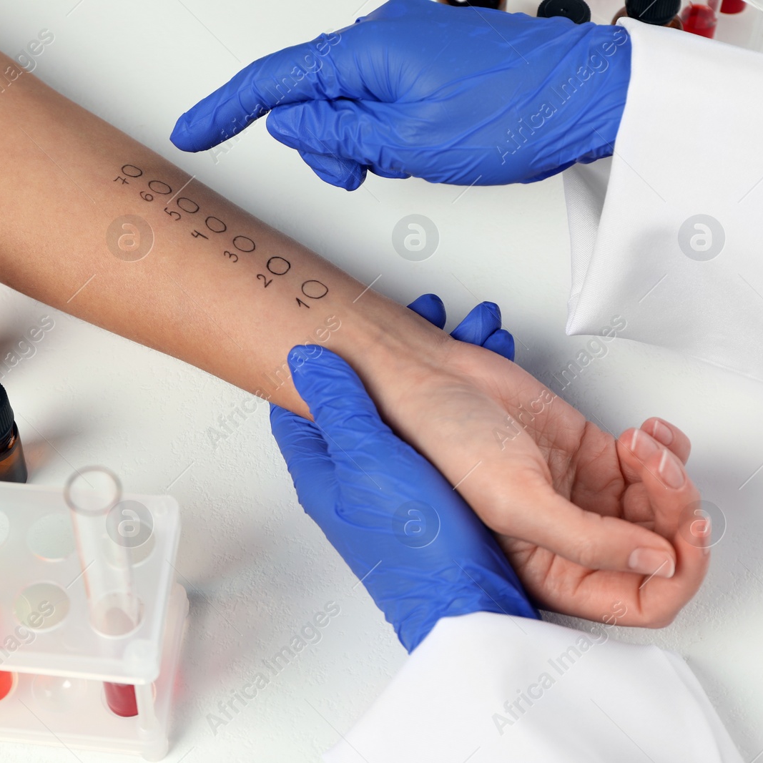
Edge to edge, the blue nitrile glove at (393, 498) spans 0.11 m.
The range from the camera to the blue nitrile glove at (393, 498) is 0.64 m.
